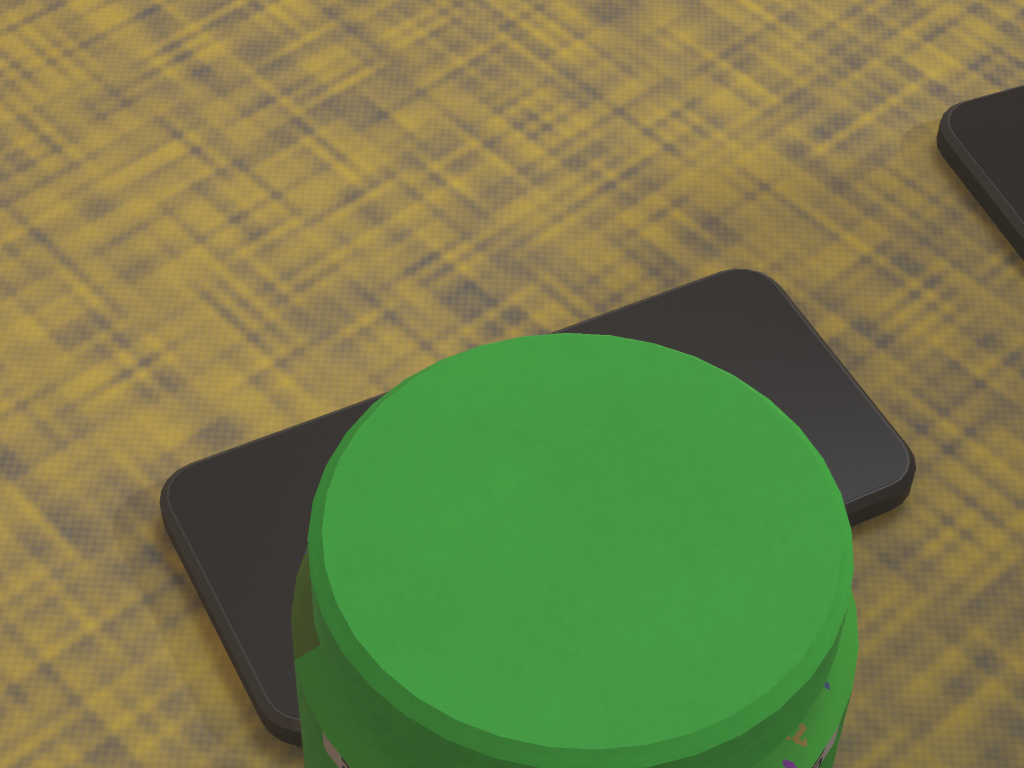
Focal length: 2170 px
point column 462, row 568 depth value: 0.288 m
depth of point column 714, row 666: 0.278 m
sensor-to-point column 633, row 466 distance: 0.300 m
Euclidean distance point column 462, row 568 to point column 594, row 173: 0.229 m
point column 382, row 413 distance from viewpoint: 0.305 m
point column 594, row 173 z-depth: 0.503 m
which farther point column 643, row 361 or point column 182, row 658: point column 182, row 658
